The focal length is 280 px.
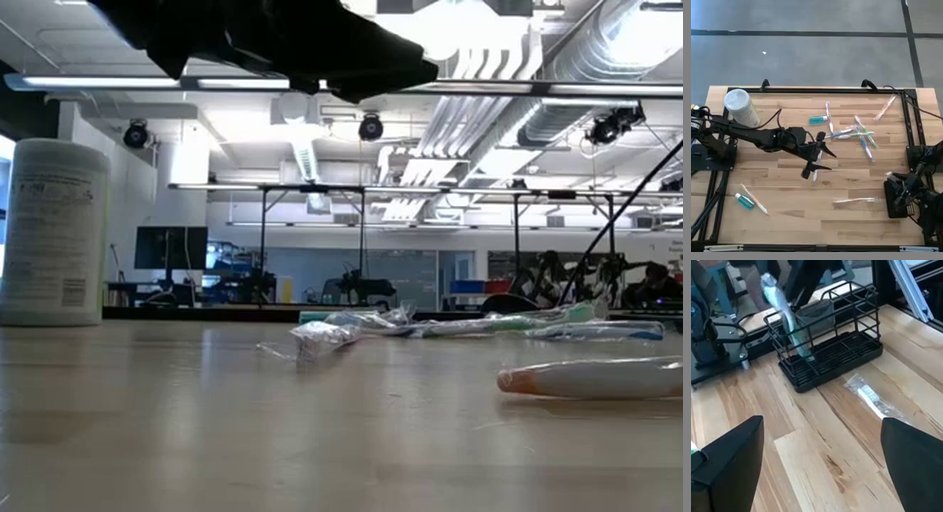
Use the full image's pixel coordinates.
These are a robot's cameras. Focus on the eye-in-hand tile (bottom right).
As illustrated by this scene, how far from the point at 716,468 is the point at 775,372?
406 millimetres

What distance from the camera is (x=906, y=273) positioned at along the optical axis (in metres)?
0.489

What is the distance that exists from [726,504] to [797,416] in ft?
1.019

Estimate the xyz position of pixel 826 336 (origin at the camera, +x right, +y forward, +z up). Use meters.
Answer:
(0.015, 0.511, 0.092)

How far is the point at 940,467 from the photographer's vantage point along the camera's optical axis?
0.071 m

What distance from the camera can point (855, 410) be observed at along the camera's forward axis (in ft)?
1.210

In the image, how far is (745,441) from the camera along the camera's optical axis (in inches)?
3.23

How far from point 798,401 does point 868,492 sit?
16.8 cm

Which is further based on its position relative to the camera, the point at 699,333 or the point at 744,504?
the point at 699,333

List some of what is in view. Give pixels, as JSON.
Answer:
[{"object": "black wire holder", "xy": [832, 345]}]

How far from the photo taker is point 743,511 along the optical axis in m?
0.083

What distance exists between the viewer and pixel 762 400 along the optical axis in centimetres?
41.9

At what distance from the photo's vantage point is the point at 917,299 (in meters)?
0.493

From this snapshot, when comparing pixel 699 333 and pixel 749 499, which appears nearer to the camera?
pixel 749 499

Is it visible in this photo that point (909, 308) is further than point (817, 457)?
Yes

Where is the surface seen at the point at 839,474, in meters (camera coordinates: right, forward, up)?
(0.024, 0.303, -0.097)

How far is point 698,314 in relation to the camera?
1.347ft

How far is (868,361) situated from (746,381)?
0.204m
